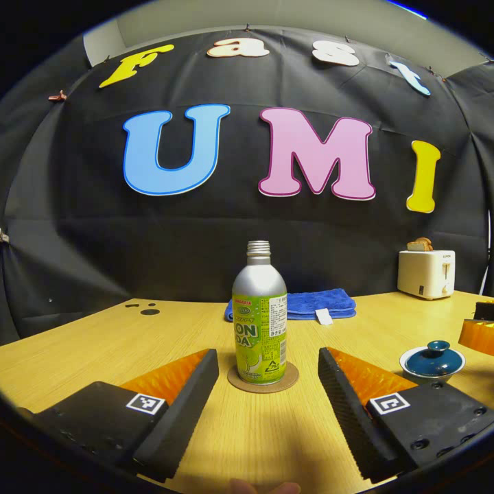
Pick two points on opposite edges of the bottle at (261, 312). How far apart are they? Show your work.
Real size ~ 5.9 cm
Edges: (233, 314), (287, 312)
Size in pixels = sqrt((287 - 233)**2 + (314 - 312)**2) = 54 px
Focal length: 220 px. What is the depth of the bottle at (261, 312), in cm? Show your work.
Depth = focal length * real size / size in pixels = 220 * 5.9 / 54 = 24.0 cm
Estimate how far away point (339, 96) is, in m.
0.58
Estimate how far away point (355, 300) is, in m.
0.64
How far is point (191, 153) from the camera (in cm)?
55.3
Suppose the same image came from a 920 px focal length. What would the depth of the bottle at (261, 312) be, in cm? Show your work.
Depth = focal length * real size / size in pixels = 920 * 5.9 / 54 = 100.5 cm
